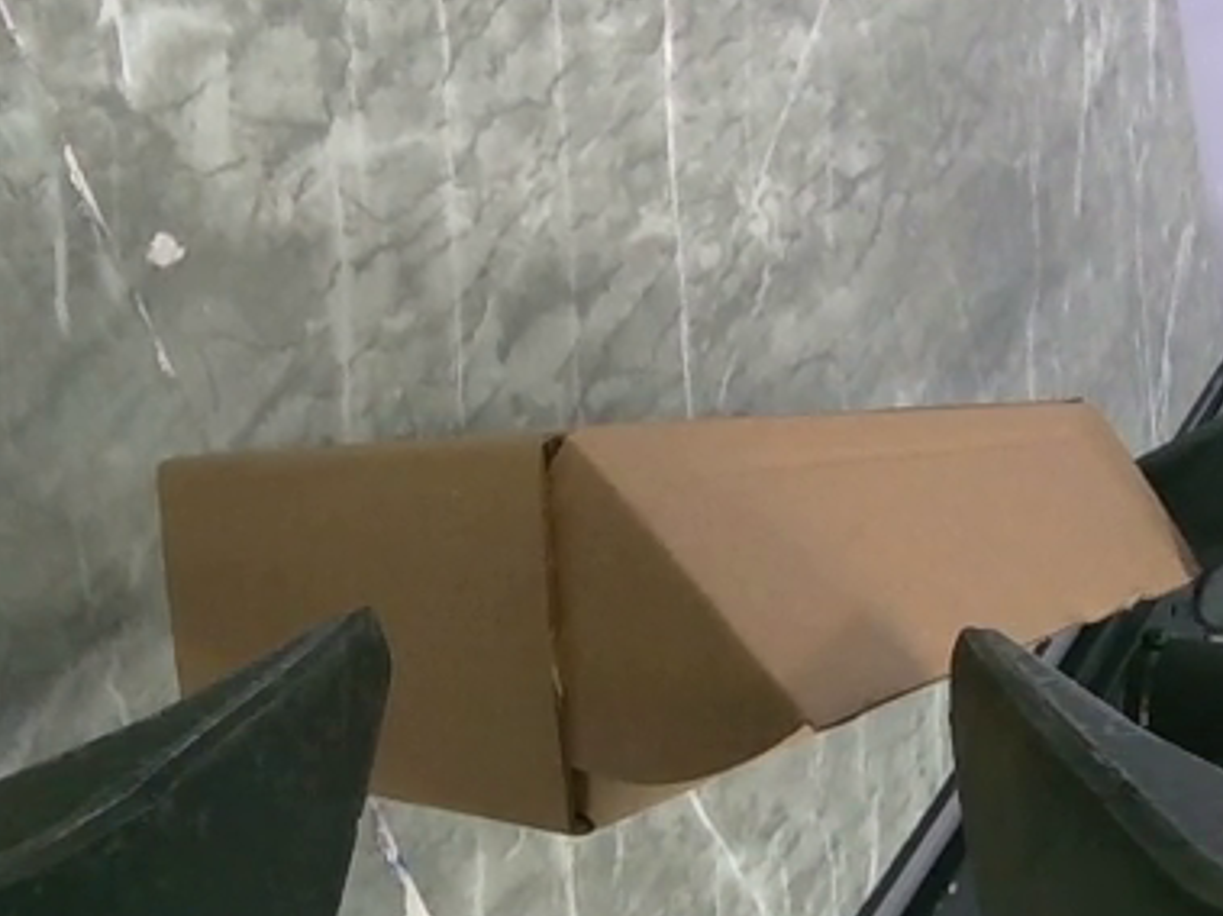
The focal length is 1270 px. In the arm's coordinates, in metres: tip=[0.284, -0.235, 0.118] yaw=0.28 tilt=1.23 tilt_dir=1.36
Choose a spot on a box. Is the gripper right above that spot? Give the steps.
Box: pixel (621, 607)
Spot straight below the gripper: (657, 651)
Offset right in the picture ≈ 0.000 m
Offset up in the picture ≈ 0.005 m
Picture right, in the arm's axes = (cos(yaw), sin(yaw)) = (cos(0.28), sin(0.28)) = (0.961, 0.276)
Picture up, in the arm's axes = (-sin(yaw), cos(yaw)) = (-0.276, 0.961)
Move = offset right × picture right + offset up × picture up = 0.000 × (0.961, 0.276) + 0.005 × (-0.276, 0.961) = (-0.001, 0.005) m
Target = tip + move = (0.284, -0.235) + (-0.001, 0.005) = (0.283, -0.230) m
Distance to move = √((-0.001)² + 0.005²) = 0.005 m
Lined up (within 0.02 m)? 0.005 < 0.02, so yes
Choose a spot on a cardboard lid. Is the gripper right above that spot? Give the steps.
Cardboard lid: pixel (763, 575)
Spot straight below the gripper: (657, 651)
Offset right in the picture ≈ 0.014 m
Offset up in the picture ≈ 0.009 m
Picture right, in the arm's axes = (cos(yaw), sin(yaw)) = (cos(0.28), sin(0.28)) = (0.961, 0.276)
Picture up, in the arm's axes = (-sin(yaw), cos(yaw)) = (-0.276, 0.961)
Move = offset right × picture right + offset up × picture up = 0.014 × (0.961, 0.276) + 0.009 × (-0.276, 0.961) = (0.011, 0.013) m
Target = tip + move = (0.284, -0.235) + (0.011, 0.013) = (0.295, -0.222) m
Distance to move = √(0.011² + 0.013²) = 0.017 m
Lined up (within 0.02 m)? 0.017 < 0.02, so yes
